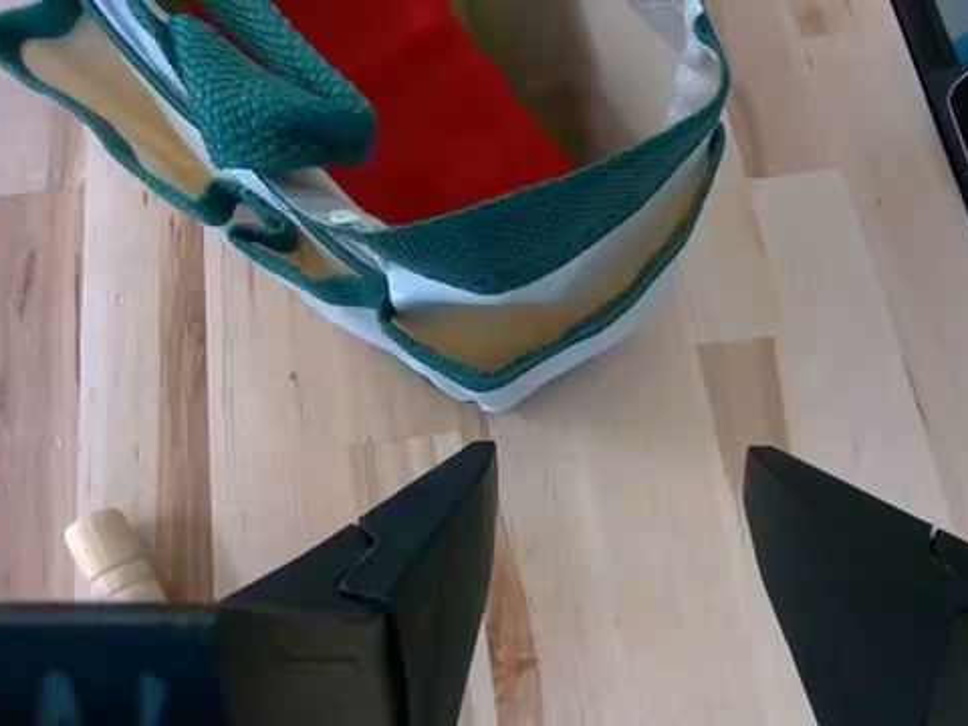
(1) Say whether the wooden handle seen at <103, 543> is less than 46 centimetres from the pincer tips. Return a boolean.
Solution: true
